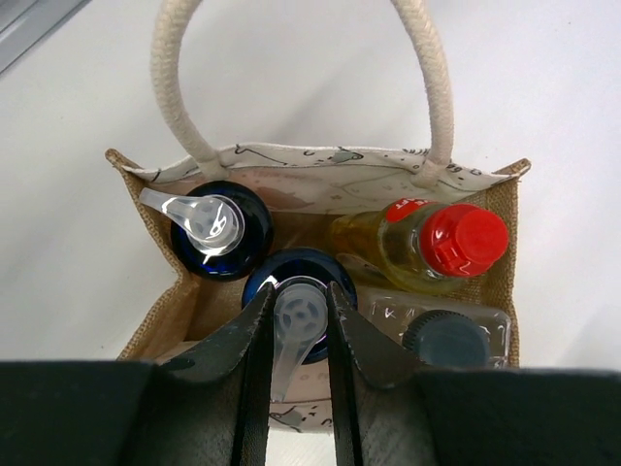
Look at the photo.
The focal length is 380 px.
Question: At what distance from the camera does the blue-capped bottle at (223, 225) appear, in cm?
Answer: Depth: 16.1 cm.

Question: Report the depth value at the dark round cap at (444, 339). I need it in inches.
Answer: The dark round cap at (444, 339) sits about 6.3 in away.

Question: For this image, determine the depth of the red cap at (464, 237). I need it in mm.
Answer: About 141 mm from the camera.

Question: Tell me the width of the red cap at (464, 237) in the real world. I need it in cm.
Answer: Close to 3.3 cm.

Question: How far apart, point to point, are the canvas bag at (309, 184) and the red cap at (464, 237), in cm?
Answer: The distance is about 12.8 cm.

